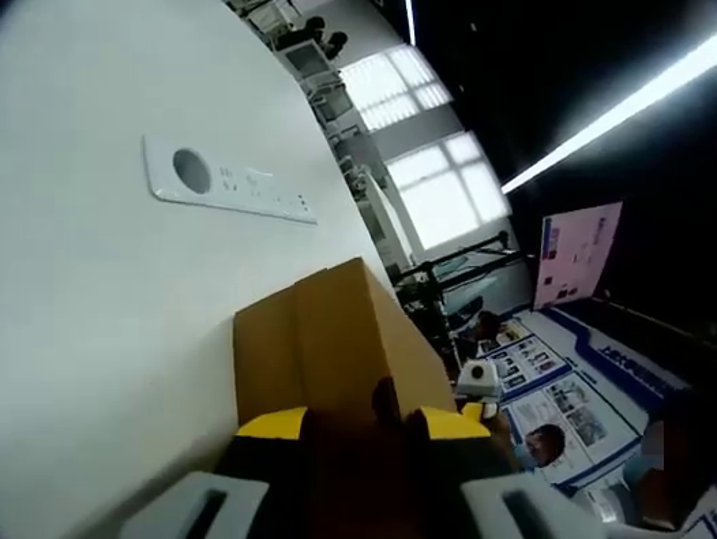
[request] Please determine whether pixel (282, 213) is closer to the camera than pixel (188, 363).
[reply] nope
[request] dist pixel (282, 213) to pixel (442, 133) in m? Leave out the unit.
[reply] 5.28
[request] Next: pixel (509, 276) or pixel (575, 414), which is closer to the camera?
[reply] pixel (575, 414)
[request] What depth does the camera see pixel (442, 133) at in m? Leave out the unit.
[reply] 4.73
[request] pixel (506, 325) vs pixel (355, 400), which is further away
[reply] pixel (506, 325)
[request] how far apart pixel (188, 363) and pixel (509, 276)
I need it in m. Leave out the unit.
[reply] 5.27
